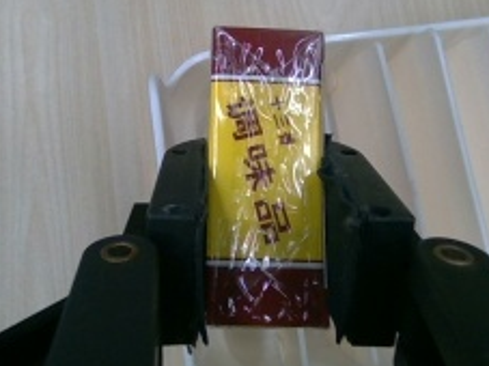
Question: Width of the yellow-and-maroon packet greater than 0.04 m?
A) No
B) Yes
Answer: A

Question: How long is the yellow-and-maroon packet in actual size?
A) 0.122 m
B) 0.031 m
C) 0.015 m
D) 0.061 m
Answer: D

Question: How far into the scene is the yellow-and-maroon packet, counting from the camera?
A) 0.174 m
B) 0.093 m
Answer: B

